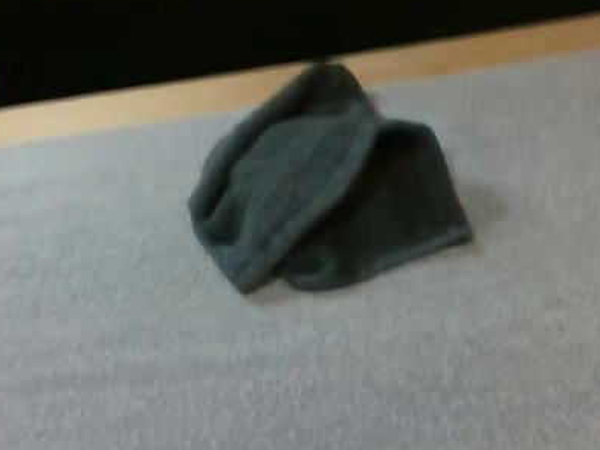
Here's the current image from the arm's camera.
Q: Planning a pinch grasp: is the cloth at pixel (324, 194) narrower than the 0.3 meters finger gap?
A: yes
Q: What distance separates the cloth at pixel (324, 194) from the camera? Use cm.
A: 59.8
